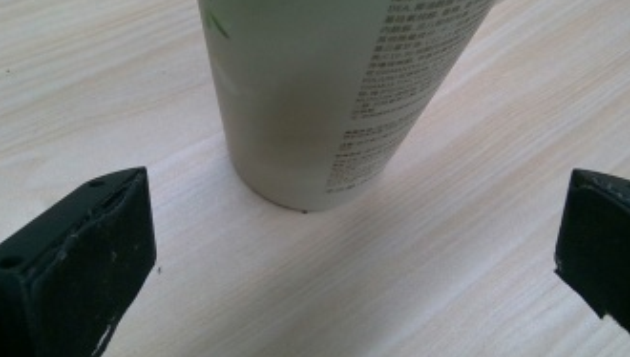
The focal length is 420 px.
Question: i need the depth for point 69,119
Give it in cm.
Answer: 19.7 cm

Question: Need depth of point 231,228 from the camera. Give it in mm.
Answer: 186 mm

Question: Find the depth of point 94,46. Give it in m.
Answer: 0.213 m

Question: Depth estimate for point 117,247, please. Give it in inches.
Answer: 3.0 in

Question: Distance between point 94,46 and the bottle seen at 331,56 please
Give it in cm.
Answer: 17.1 cm

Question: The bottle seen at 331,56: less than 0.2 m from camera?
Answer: Yes

